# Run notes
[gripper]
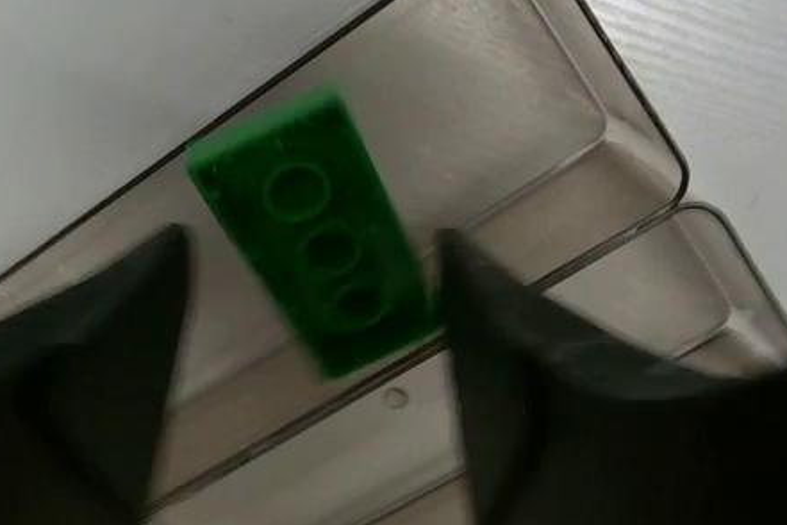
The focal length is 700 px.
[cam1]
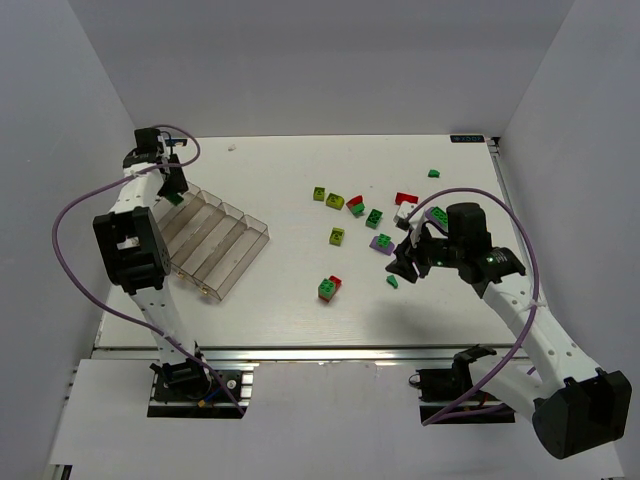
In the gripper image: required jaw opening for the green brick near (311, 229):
0.033 m
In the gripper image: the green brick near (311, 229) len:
0.062 m
